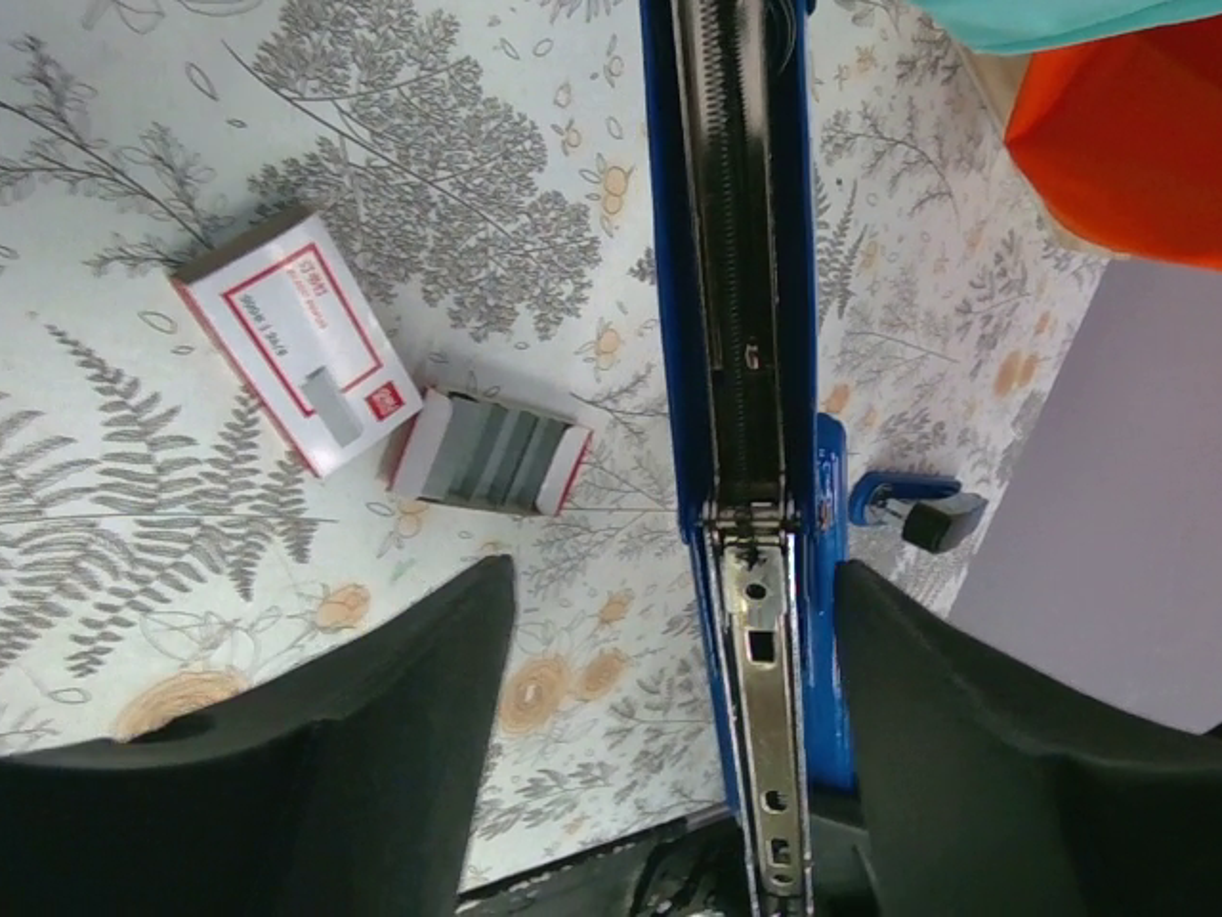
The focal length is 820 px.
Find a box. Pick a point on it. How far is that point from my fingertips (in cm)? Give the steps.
Where the fingertips would meet: pixel (673, 571), depth ≈ 14.9 cm
Box: pixel (273, 297), depth ≈ 21.2 cm
Forward = object depth − fingertip depth = 21.2 − 14.9 = 6.3 cm
Right of the fingertips ≈ -10.5 cm
Down from the fingertips ≈ -6.3 cm
Straight-line distance = √(forward² + right² + down²) = √(6.3² + (-10.5)² + (-6.3)²) = 13.8 cm
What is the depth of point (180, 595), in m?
0.237
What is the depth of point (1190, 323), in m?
0.705
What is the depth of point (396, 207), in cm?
23.9
